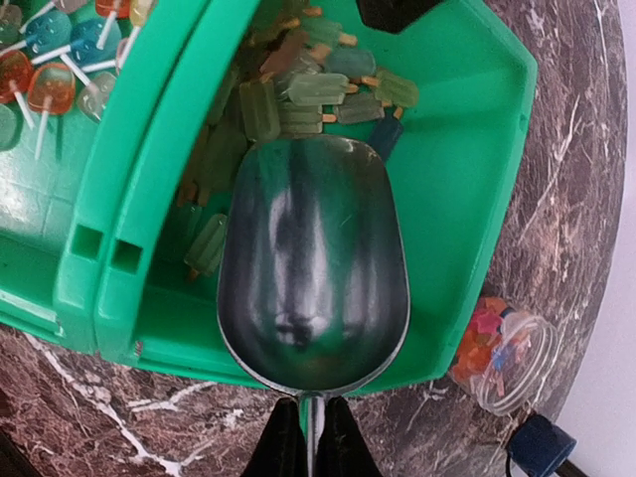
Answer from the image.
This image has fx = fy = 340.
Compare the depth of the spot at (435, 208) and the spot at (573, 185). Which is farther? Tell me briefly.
Farther: the spot at (573, 185)
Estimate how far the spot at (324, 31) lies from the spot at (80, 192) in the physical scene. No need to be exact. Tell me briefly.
Straight line: 120 millimeters.
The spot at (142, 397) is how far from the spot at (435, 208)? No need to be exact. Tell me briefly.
roughly 194 millimeters
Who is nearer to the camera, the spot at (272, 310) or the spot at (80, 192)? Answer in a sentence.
The spot at (80, 192) is closer to the camera.
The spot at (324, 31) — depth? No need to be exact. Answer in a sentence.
Its depth is about 131 millimeters.
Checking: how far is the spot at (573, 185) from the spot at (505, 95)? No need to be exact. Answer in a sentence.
My estimate is 239 millimeters.
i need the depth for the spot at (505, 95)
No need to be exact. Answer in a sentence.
That's 116 millimeters.
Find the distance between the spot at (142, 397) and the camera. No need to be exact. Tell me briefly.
Depth: 175 millimeters.
